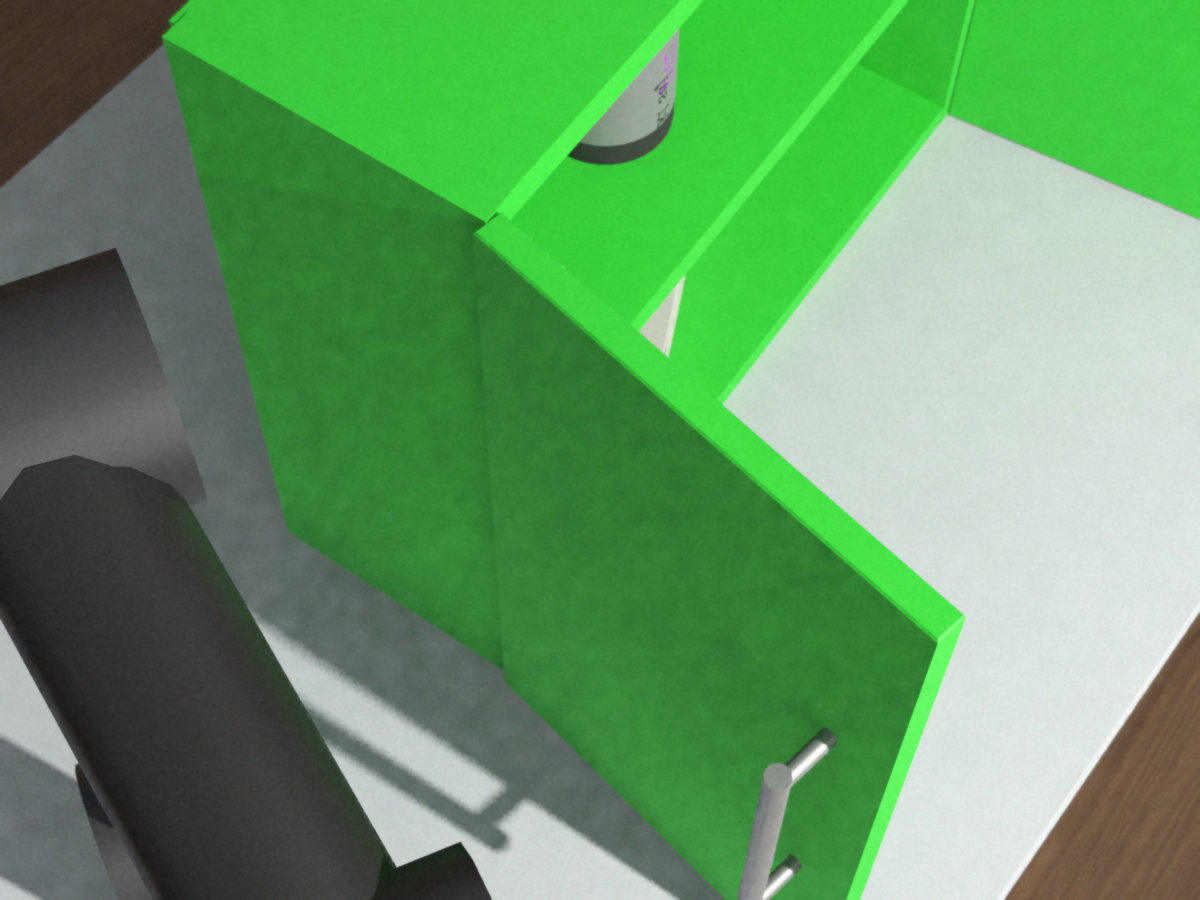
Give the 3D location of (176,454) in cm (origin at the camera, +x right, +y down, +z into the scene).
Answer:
(-10.8, 0.1, 53.4)

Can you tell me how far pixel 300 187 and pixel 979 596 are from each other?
1.584 ft

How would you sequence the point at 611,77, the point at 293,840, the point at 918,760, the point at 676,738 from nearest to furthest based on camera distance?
the point at 293,840 → the point at 611,77 → the point at 676,738 → the point at 918,760

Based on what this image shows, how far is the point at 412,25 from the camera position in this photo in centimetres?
80.3

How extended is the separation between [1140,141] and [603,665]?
0.505 meters

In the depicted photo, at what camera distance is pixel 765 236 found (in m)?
1.231

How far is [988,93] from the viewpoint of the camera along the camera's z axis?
1.263 metres

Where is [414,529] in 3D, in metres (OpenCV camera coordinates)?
(-0.091, 0.039, 1.030)

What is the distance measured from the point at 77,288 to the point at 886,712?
0.342 m

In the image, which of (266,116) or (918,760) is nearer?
(266,116)

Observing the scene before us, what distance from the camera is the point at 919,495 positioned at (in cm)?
116.3

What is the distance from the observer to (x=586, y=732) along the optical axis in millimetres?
1044

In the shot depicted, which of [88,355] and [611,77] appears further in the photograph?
[611,77]

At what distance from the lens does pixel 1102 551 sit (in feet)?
3.762

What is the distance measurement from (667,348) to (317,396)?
257mm

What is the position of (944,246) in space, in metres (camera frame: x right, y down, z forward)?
(0.206, -0.122, 1.249)

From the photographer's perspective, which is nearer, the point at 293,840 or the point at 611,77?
the point at 293,840

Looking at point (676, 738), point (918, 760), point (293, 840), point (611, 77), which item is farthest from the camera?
point (918, 760)

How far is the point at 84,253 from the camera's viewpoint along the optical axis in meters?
1.239

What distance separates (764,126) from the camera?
1026 mm

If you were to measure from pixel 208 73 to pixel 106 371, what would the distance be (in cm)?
30.2

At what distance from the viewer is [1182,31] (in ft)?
3.763

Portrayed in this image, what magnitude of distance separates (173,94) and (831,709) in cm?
70.5
